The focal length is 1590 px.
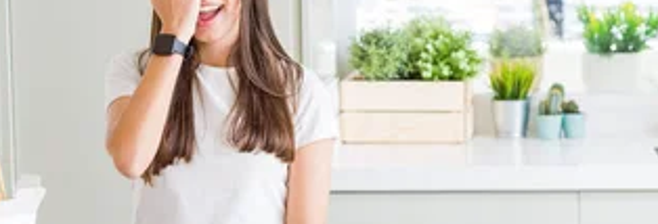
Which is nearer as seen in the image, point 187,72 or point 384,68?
point 187,72

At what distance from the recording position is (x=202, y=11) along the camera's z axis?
270cm

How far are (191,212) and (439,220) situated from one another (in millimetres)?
981

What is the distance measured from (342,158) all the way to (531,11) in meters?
0.92

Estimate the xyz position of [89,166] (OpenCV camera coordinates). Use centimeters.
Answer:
(-56, 13, 376)

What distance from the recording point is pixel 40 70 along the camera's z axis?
3.76m

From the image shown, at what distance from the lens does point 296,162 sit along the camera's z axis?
2774 millimetres

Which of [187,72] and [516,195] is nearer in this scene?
[187,72]

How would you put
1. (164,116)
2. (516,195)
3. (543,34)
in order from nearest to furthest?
(164,116)
(516,195)
(543,34)

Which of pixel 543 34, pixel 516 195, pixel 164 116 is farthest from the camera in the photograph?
pixel 543 34

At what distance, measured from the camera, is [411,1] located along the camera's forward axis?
173 inches

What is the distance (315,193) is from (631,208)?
1052mm

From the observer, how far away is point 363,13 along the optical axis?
4.40m

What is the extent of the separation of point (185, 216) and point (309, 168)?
9.0 inches

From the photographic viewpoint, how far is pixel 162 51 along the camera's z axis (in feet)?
8.43

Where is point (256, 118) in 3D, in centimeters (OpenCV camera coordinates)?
(-12, 1, 273)

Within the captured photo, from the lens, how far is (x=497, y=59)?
4226 mm

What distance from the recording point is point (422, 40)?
3973mm

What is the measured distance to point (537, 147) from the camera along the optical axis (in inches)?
154

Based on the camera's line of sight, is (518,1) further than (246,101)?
Yes

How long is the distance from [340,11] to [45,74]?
942 millimetres

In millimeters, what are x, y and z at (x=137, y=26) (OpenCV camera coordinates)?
(-446, -200, 3737)

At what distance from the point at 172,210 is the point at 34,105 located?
3.70ft
